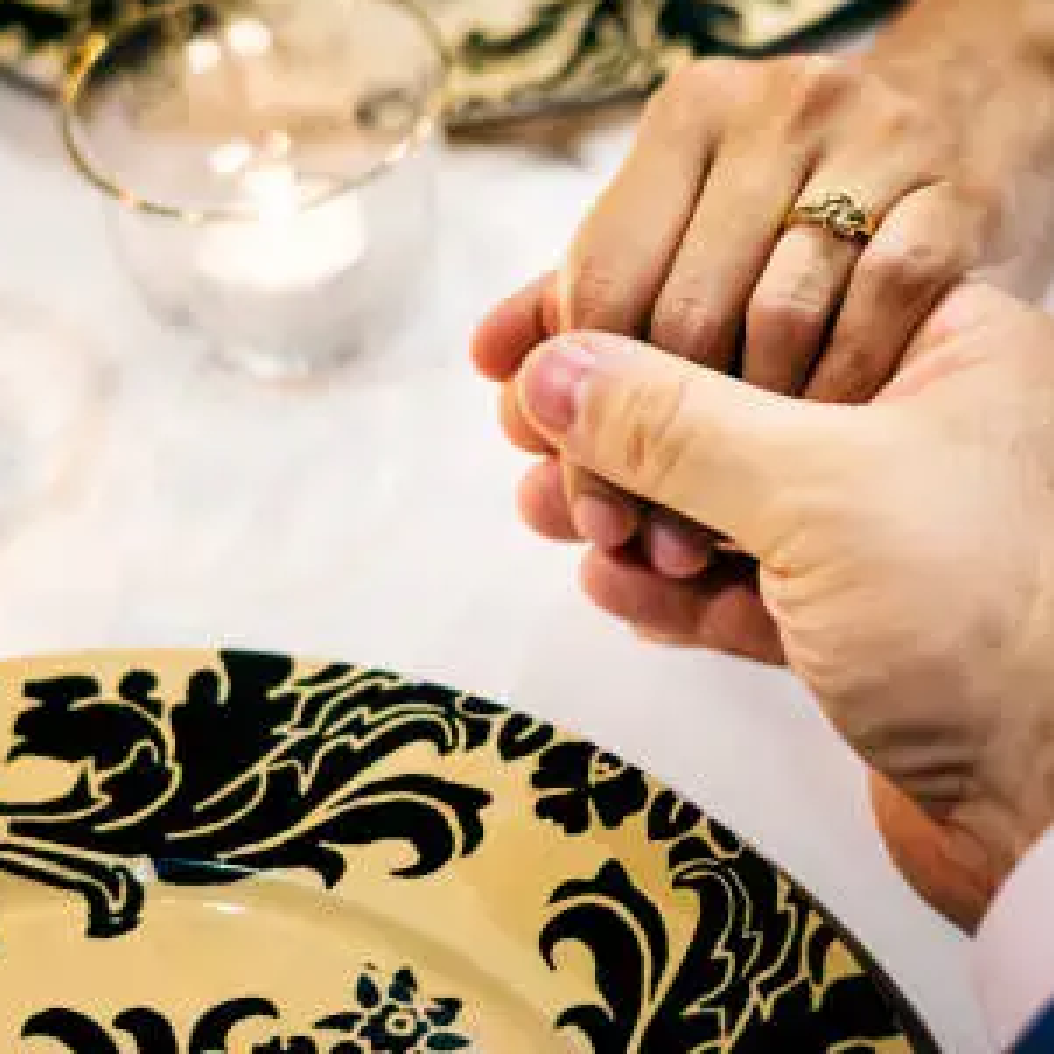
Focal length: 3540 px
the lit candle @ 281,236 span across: 0.032m
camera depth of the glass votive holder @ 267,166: 0.714m
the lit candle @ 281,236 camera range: 0.672m
